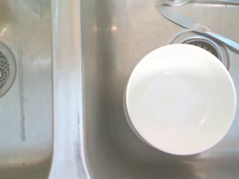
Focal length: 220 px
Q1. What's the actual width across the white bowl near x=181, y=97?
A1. 15.2 cm

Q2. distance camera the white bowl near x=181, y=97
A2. 32.6 cm

